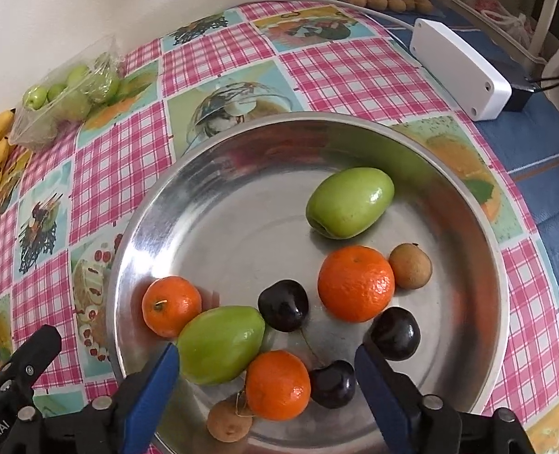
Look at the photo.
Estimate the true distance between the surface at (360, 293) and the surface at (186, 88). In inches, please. 10.0 in
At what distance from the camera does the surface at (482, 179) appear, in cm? 17.3 cm
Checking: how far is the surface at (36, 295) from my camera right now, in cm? 19.8 cm
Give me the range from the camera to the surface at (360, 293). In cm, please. 12.5 cm
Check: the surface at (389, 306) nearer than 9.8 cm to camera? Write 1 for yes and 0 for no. 0
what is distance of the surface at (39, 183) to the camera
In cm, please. 25.6 cm
